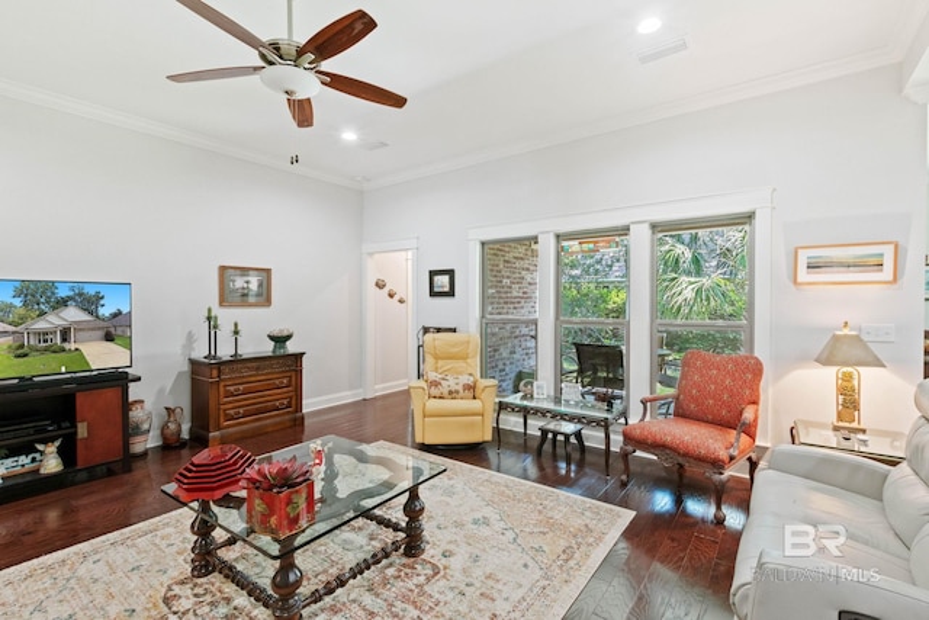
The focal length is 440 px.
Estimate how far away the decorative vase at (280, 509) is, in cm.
177.6
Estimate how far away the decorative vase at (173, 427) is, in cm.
417.2
